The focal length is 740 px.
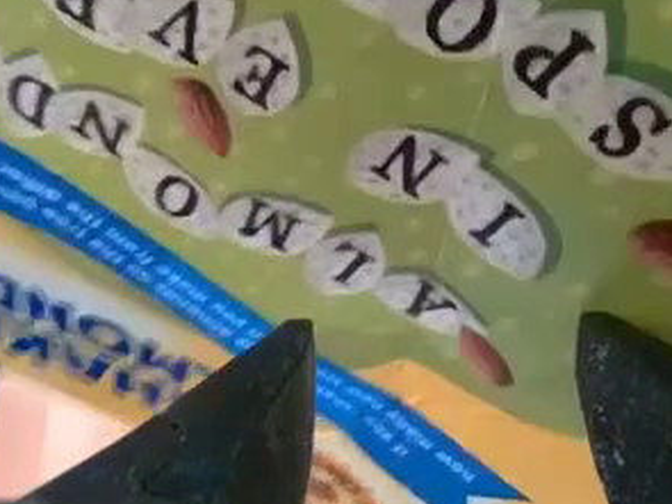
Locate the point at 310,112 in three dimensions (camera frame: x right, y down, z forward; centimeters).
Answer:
(-0.3, -2.0, 10.7)

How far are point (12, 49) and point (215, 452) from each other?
8.5 cm

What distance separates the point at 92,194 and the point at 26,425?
13.64 inches

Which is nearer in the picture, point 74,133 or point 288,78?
point 288,78

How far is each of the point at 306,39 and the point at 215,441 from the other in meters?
0.06

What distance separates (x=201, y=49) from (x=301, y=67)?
0.052 ft

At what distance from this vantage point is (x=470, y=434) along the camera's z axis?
0.14m

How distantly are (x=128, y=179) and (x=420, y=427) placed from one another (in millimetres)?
71

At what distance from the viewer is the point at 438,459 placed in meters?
0.15

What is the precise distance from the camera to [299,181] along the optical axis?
4.55 inches

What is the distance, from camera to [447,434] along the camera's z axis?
0.463ft

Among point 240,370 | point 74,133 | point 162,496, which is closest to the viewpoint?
point 162,496

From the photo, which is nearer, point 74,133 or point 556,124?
point 556,124

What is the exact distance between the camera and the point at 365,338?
13.2cm

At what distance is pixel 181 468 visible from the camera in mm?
65

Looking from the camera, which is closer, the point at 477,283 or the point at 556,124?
the point at 556,124

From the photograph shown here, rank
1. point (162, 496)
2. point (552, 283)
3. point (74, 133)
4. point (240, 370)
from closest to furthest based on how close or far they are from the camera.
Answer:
point (162, 496) < point (240, 370) < point (552, 283) < point (74, 133)

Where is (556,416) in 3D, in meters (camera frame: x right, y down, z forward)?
(0.038, 0.028, 0.126)

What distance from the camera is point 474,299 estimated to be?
11.6cm

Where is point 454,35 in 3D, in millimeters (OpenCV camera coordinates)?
(15, -27, 90)

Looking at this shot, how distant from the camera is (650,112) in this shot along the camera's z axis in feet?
0.28

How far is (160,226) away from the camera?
5.31 inches

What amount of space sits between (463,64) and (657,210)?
31mm
